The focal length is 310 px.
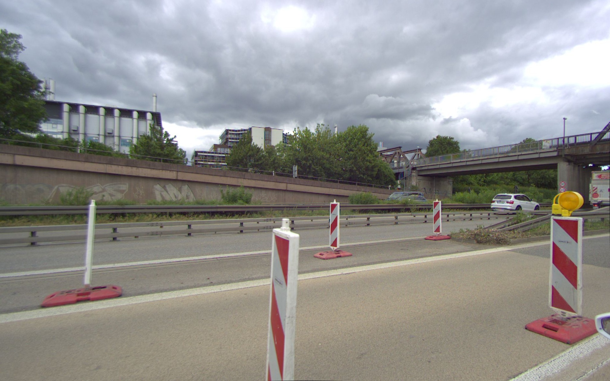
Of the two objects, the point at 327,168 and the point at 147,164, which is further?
the point at 327,168

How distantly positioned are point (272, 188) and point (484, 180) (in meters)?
65.1

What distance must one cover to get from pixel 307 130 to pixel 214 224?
1606 inches

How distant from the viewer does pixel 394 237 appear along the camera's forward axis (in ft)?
33.9

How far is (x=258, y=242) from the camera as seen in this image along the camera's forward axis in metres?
9.13

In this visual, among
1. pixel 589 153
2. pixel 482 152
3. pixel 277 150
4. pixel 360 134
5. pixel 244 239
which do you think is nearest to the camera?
pixel 244 239

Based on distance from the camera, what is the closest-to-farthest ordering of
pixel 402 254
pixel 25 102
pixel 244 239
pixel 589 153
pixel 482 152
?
pixel 402 254 → pixel 244 239 → pixel 25 102 → pixel 589 153 → pixel 482 152

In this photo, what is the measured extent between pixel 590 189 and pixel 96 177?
3819cm

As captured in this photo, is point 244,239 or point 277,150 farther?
point 277,150

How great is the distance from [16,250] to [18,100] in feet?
98.5

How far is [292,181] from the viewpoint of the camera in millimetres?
30955

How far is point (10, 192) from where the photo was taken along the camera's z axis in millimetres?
20770

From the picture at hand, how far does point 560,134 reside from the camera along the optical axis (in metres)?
36.0

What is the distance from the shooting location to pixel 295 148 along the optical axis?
53.2 meters

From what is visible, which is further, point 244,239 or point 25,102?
point 25,102

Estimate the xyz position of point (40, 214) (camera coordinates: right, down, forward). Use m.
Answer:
(-10.37, 0.81, 12.15)

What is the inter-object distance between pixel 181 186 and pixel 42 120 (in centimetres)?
1730

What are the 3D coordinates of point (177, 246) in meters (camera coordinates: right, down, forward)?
(-3.43, 1.36, 8.27)

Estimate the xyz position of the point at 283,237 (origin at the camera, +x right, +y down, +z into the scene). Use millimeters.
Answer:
(-764, 1392, 10043)

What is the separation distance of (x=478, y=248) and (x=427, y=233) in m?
2.31

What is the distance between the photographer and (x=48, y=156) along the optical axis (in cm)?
2146

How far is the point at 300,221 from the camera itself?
15039 millimetres

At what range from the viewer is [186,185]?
2641 centimetres
